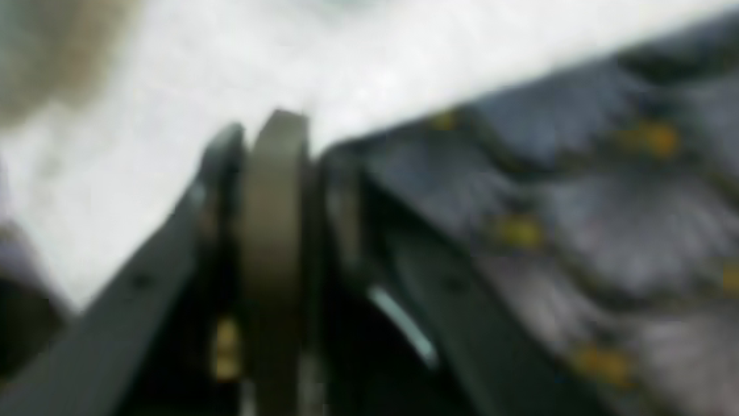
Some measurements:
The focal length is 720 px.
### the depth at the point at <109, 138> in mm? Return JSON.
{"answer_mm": 190}

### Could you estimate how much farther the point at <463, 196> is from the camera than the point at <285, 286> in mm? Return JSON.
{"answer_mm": 60}

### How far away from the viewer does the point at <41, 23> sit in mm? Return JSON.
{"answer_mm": 191}

